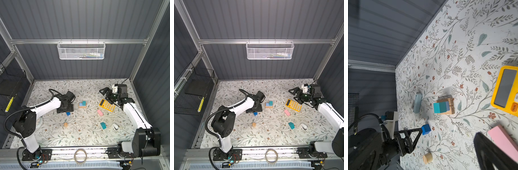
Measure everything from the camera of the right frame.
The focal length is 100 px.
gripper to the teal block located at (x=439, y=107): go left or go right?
right
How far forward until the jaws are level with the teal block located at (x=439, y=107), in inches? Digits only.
6.6
